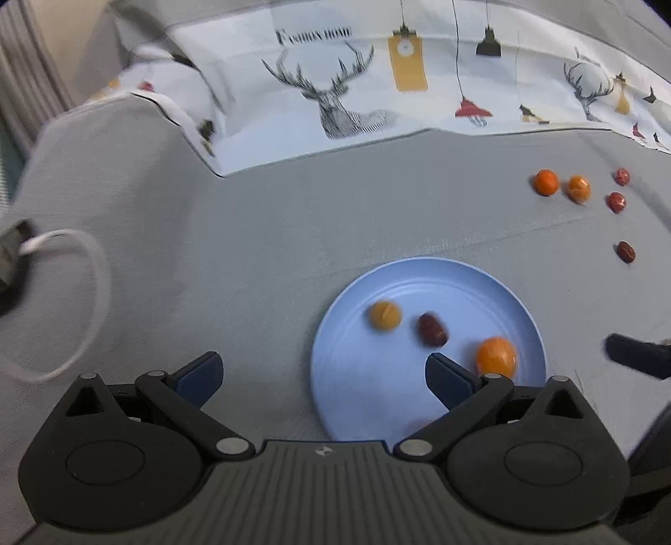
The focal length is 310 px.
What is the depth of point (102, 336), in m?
0.17
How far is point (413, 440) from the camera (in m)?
0.06
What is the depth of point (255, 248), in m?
0.33
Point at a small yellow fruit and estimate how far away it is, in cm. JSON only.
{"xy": [385, 315], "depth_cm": 25.2}
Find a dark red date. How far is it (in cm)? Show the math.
Location: (433, 329)
Edges: (419, 315), (441, 347)
Apparent span = sqrt((441 - 419)^2 + (347 - 315)^2) = 39 px
True span ≈ 3.3 cm
Distance = focal length * true span / apparent span = 310 * 3.3 / 39 = 26.2 cm
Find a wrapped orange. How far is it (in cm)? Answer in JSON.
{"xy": [496, 357], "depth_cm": 21.3}
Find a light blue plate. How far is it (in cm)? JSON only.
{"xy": [378, 403], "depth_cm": 22.6}
